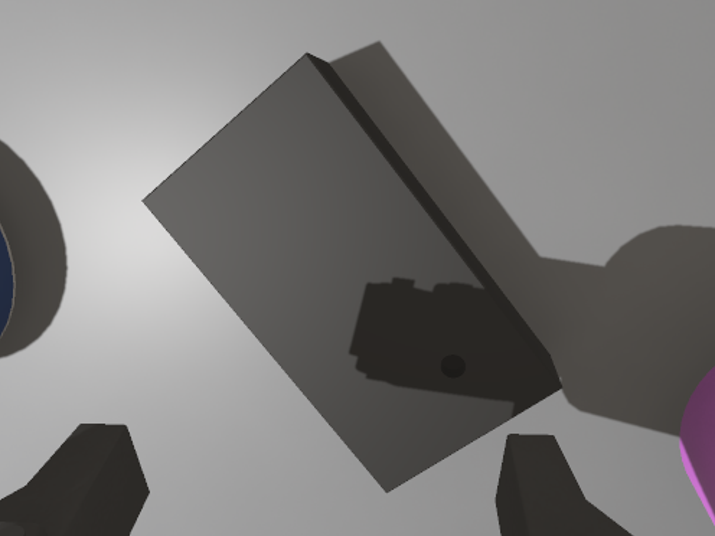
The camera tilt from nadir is 19°.
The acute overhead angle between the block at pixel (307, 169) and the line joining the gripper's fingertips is 51°.
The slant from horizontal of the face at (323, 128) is 0°.
